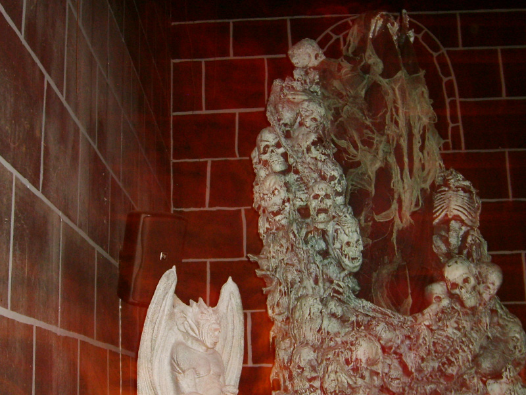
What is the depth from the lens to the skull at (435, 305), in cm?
285.0
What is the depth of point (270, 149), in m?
2.925
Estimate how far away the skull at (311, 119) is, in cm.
310.0
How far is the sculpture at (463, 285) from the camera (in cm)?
275.0
